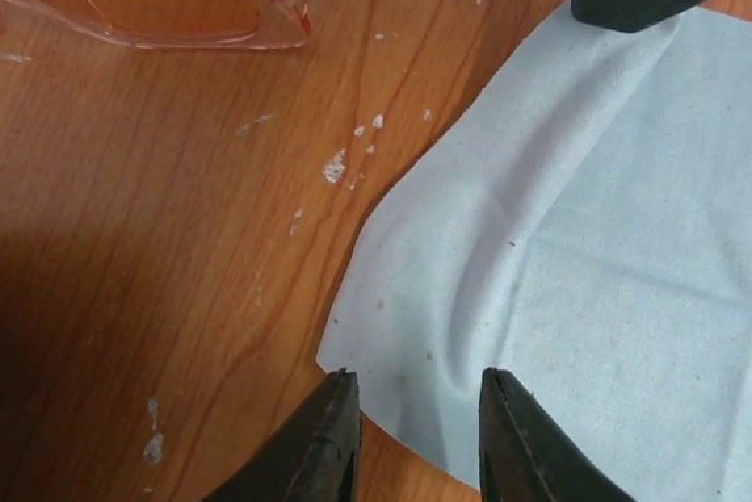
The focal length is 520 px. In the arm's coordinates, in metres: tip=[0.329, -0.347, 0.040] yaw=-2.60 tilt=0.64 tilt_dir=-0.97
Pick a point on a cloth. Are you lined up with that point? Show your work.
Cloth: pixel (616, 234)
Spot straight below the gripper: (423, 386)
Gap right in the picture ≈ 0.047 m
Gap up in the picture ≈ 0.036 m
Picture right, in the arm's axes = (cos(yaw), sin(yaw)) = (cos(-2.60), sin(-2.60)) = (-0.857, -0.516)
Picture up, in the arm's axes = (-sin(yaw), cos(yaw)) = (0.516, -0.857)
Move = gap right × picture right + gap up × picture up = 0.047 × (-0.857, -0.516) + 0.036 × (0.516, -0.857) = (-0.022, -0.055) m
Goal = tip + move = (0.329, -0.347) + (-0.022, -0.055) = (0.307, -0.402) m
Distance to move = √((-0.022)² + (-0.055)²) = 0.059 m
Lined up (within 0.02 m)? 0.059 ≥ 0.02, so no
